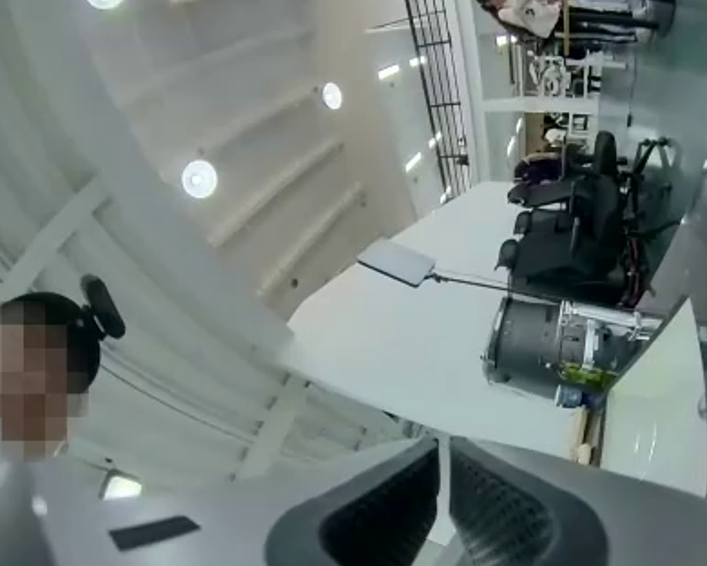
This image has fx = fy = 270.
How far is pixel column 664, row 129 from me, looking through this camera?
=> About 101 centimetres.
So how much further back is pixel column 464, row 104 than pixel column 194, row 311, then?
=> Just about 314 centimetres.
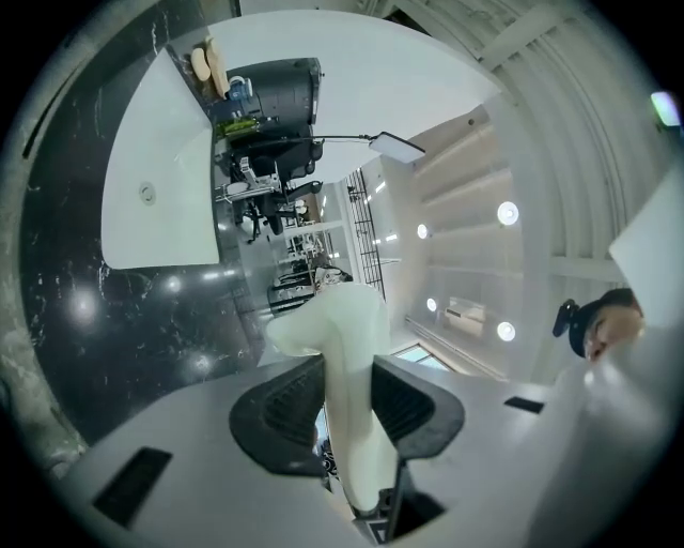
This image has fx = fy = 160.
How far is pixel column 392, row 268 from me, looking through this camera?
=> About 689 centimetres.
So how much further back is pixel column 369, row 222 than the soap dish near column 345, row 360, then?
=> Just about 654 centimetres.
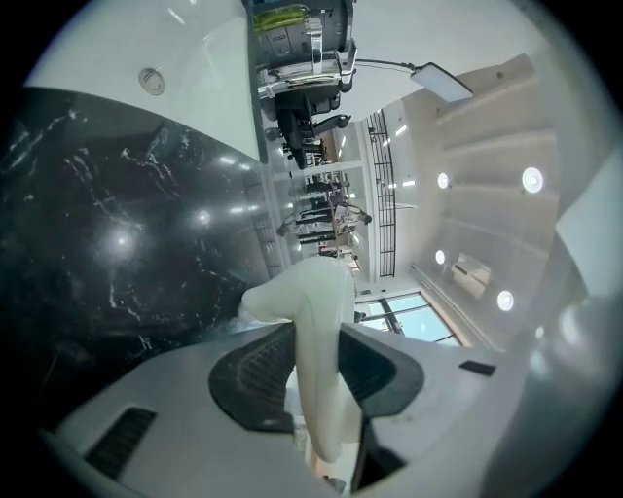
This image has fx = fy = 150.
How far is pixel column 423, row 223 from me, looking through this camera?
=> About 551 centimetres.
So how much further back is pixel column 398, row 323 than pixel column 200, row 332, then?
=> Just about 463 centimetres.
